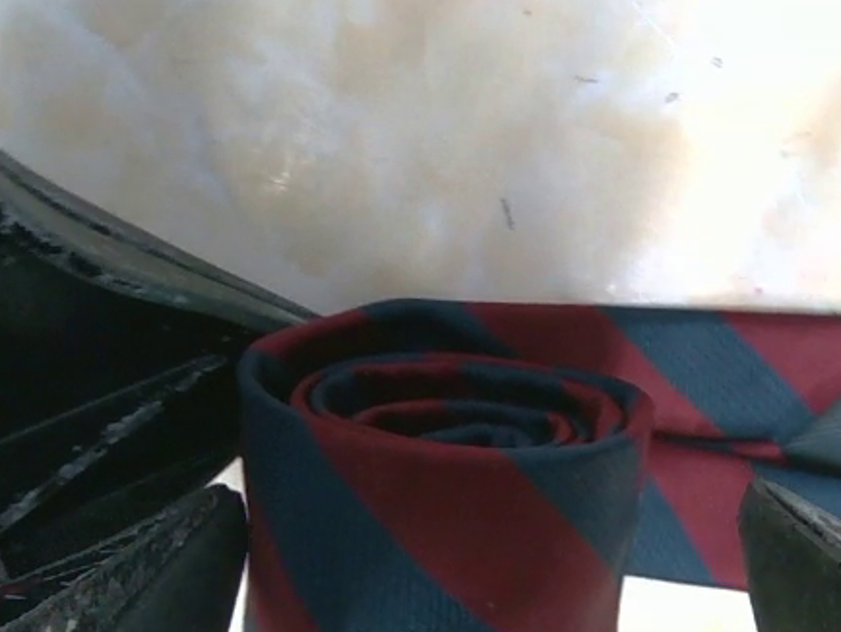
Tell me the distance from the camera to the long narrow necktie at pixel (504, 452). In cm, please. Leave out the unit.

12.4

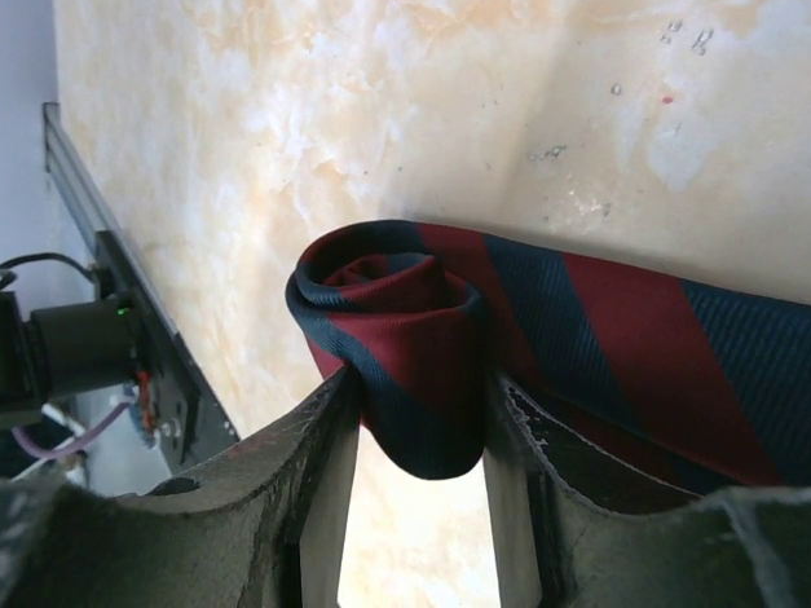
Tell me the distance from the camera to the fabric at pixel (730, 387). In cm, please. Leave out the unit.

10.9

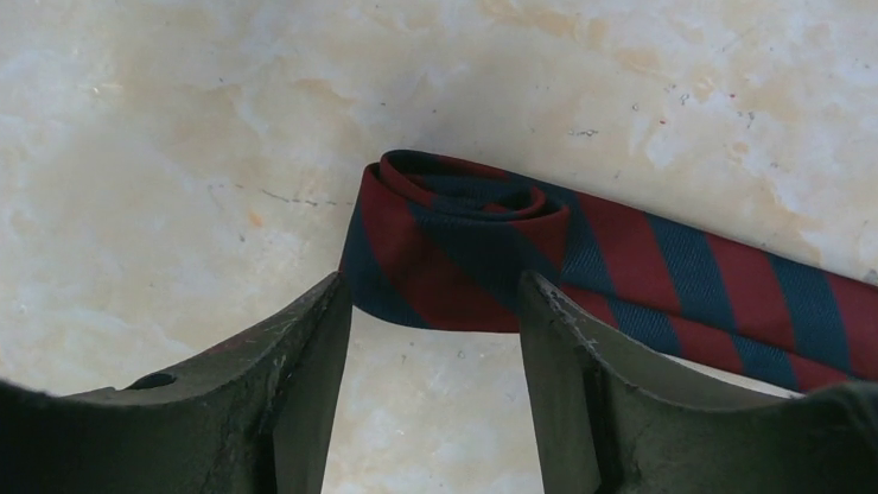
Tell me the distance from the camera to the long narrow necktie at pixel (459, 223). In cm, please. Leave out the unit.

14.9

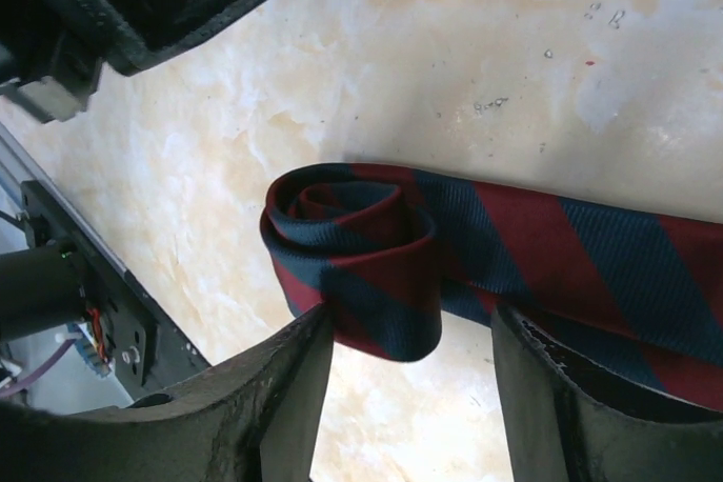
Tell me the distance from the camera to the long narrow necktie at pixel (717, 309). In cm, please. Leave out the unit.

11.1

